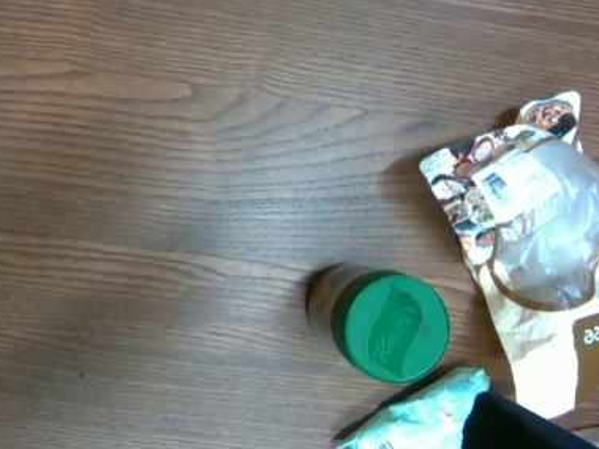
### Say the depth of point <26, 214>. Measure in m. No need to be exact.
0.34 m

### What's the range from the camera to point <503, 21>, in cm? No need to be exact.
42 cm

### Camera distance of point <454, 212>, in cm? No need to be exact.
37 cm

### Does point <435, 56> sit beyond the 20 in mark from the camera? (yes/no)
No

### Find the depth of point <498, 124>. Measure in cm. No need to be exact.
42 cm

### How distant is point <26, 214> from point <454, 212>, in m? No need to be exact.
0.30 m

